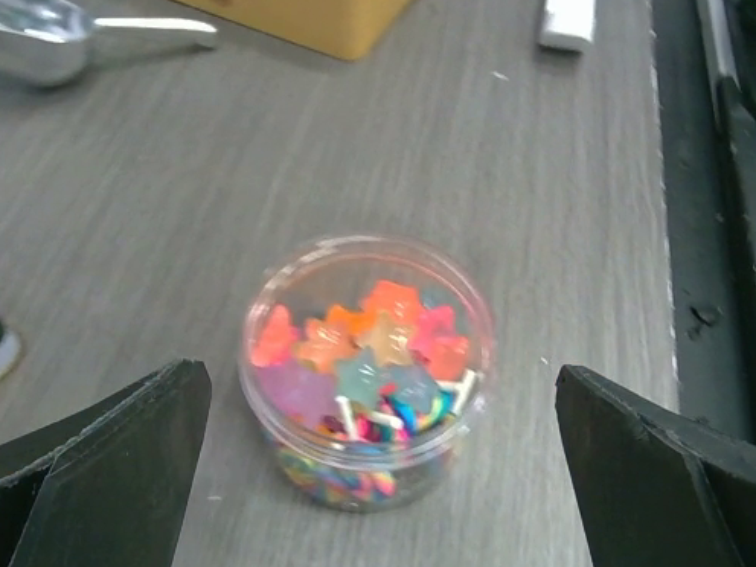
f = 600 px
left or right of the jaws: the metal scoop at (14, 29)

I'm going with left.

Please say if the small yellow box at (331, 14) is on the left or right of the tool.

The small yellow box at (331, 14)? left.

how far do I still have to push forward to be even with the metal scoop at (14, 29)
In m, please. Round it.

Approximately 0.21 m.

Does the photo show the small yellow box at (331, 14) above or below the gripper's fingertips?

The small yellow box at (331, 14) appears above the gripper's fingertips in the photo.

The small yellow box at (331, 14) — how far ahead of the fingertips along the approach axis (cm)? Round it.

I'd say 26 cm.

